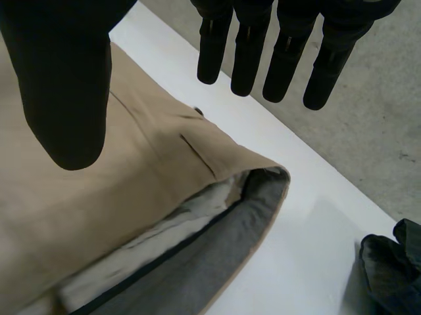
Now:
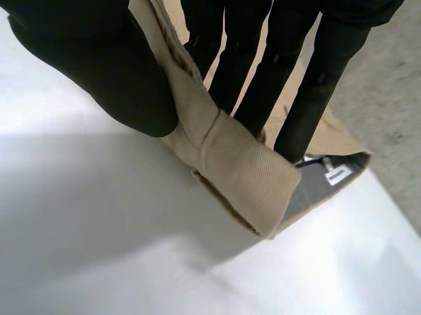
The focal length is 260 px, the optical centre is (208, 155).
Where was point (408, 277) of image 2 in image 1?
[340, 221]
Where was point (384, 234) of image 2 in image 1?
[315, 191]
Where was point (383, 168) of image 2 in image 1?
[309, 133]
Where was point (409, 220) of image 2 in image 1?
[341, 171]
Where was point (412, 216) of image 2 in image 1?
[342, 168]
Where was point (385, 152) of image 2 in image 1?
[307, 119]
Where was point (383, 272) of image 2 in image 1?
[313, 224]
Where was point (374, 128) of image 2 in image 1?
[292, 100]
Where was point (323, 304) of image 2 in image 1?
[253, 269]
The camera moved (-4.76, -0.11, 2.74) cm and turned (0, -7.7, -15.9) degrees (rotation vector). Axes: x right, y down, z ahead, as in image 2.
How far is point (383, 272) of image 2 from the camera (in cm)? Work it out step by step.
In image 1: (313, 224)
Lens distortion: small
Corrected for the turn = (313, 224) rotated by (0, 7.7, 15.9) degrees = (331, 261)
Shift in x = 331 - 383 = -52 px
Pixels from centre = 331 - 208 = 123 px
Depth = (focal length × move right - pixels from centre × move ahead) / shift = (260 × (-4.76) - 123 × 2.74) / (-52) = (-1237.6 - 337.02) / (-52) = -1574.62 / (-52) = 30.3 cm
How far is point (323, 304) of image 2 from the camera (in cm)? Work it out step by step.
In image 1: (253, 269)
Lens distortion: small
Corrected for the turn = (253, 269) rotated by (0, 7.7, 15.9) degrees = (255, 285)
Shift in x = 255 - 323 = -68 px
Pixels from centre = 255 - 208 = 47 px
Depth = (focal length × move right - pixels from centre × move ahead) / shift = (260 × (-4.76) - 47 × 2.74) / (-68) = (-1237.6 - 128.78) / (-68) = -1366.38 / (-68) = 20.1 cm
